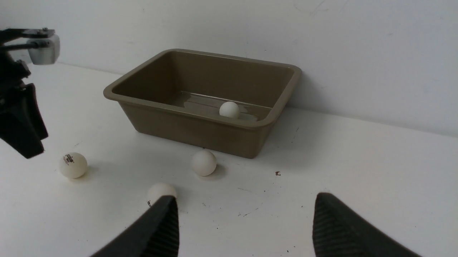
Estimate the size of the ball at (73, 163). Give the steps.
Physical span ~ 4.0 cm
Edge pixels: (73, 152), (73, 178)
Span in the image = 178 - 152 = 26 px
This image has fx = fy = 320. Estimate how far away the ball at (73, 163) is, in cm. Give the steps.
Distance = focal length * physical span / span in the image = 320 * 4.0 / 26 = 49.2 cm
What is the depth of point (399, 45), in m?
0.548
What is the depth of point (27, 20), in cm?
86.2
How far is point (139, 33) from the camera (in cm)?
74.3
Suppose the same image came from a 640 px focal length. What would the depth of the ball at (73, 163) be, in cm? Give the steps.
Distance = focal length * physical span / span in the image = 640 * 4.0 / 26 = 98.5 cm
